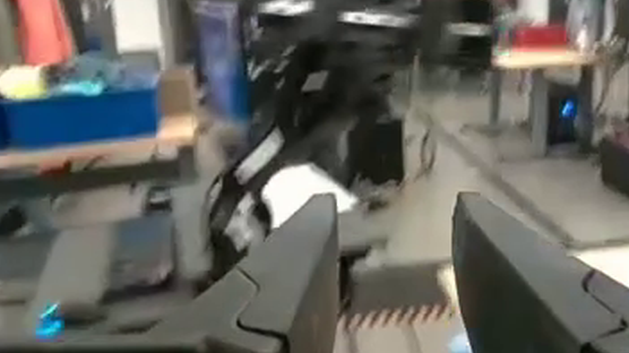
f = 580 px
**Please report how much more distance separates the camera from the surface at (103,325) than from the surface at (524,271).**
116.7 cm

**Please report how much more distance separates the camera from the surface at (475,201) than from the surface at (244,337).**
4.0 cm

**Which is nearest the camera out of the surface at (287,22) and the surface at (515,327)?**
the surface at (515,327)

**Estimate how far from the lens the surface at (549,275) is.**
7.3 cm

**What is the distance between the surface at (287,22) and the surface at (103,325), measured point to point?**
99.0 cm

